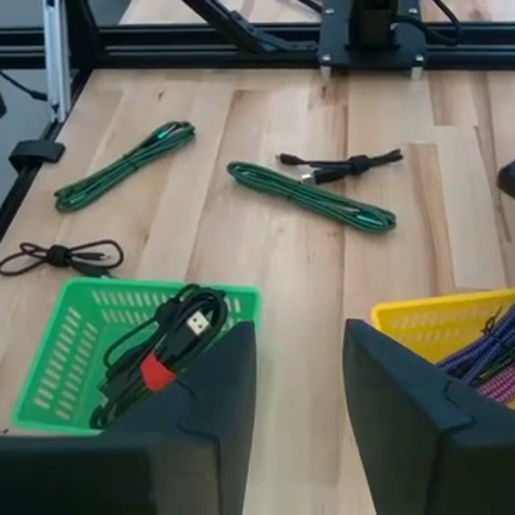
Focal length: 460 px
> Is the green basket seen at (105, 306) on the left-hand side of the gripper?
yes
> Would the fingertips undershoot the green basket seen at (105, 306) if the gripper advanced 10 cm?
yes
